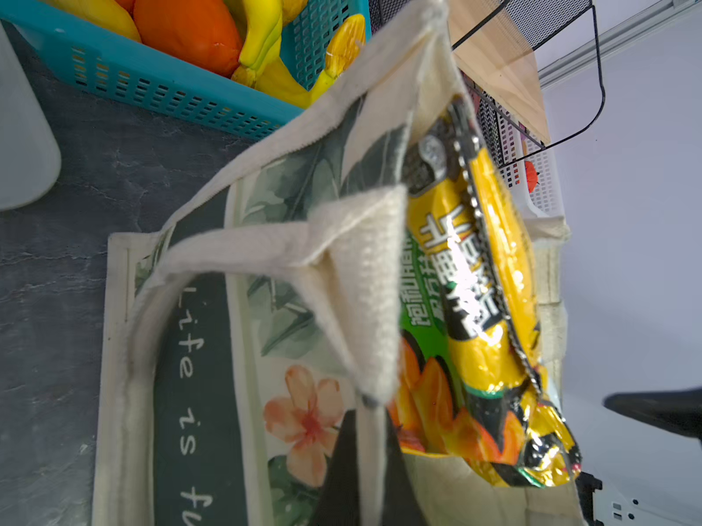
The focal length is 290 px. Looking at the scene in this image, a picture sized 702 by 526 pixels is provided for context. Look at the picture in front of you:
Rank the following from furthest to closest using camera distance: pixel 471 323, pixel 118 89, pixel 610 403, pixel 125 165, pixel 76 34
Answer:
pixel 125 165, pixel 118 89, pixel 610 403, pixel 76 34, pixel 471 323

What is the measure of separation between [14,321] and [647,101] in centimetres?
99.5

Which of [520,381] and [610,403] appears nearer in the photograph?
[520,381]

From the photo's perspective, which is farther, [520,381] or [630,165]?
[630,165]

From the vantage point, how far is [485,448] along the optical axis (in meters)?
0.102

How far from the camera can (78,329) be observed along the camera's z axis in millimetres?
208

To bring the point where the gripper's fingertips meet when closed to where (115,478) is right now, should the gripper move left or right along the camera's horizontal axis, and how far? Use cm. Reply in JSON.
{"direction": "left", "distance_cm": 16.0}

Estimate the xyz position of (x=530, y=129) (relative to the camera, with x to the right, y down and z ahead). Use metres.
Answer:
(0.257, -0.178, 0.411)

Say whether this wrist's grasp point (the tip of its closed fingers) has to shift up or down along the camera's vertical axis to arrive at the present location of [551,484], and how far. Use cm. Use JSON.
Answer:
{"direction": "down", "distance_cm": 4.3}

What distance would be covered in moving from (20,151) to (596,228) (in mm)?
907

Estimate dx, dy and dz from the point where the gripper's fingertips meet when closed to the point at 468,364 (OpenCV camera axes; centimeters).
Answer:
(3.6, -1.9, 0.1)

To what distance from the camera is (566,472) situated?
0.132 meters

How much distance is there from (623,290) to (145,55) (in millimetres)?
863

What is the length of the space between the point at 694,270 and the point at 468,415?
77.1 cm

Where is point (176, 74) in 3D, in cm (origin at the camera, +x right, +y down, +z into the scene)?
(-10.0, -10.1, 17.1)

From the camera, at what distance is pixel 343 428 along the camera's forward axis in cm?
8.4

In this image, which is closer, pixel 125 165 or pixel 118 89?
pixel 118 89

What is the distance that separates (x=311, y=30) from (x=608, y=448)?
946mm

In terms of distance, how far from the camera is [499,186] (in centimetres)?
8.7

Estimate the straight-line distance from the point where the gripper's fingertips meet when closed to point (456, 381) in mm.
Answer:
39

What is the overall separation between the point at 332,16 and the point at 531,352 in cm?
36.3

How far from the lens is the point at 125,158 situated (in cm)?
23.8

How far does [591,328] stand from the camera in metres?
0.670

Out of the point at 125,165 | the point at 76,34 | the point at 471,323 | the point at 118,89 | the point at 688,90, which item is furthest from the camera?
the point at 688,90

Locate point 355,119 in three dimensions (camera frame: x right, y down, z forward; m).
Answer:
(0.001, -0.038, 0.083)

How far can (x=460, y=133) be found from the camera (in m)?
0.079

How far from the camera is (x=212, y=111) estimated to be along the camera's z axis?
23.8 centimetres
